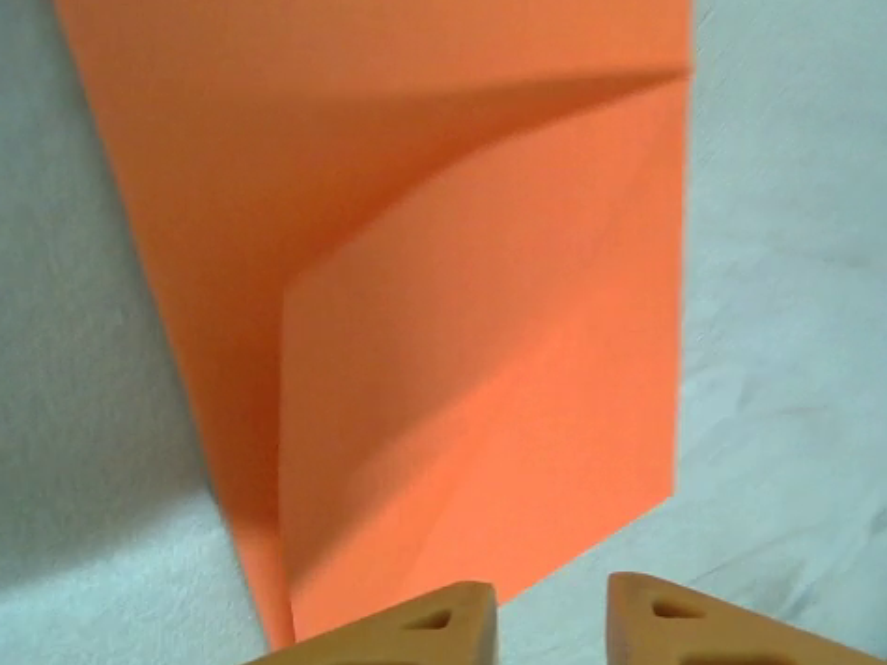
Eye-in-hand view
Determine the axial distance between the fingertips and the orange sheet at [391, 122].
~0.033m
Is the gripper pointing at the orange sheet tightly enough, meaning within 0.04m?
No
